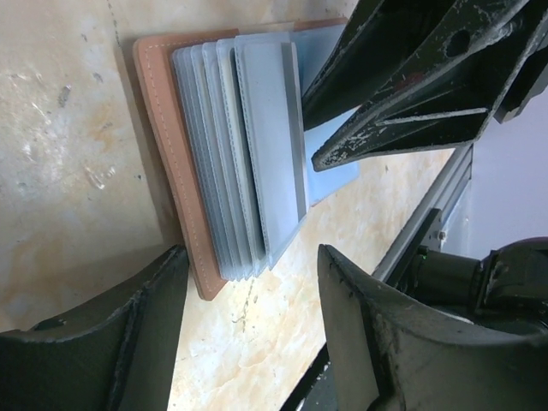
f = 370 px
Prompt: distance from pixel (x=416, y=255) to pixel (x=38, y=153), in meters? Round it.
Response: About 0.38 meters.

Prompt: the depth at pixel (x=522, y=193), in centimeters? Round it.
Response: About 62 centimeters.

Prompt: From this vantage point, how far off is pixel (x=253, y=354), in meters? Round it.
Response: About 0.21 meters.

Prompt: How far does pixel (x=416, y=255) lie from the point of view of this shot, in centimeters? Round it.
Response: About 41 centimeters.

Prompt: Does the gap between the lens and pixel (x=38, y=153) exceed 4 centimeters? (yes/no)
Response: Yes.

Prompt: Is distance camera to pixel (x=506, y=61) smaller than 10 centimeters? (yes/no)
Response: No.

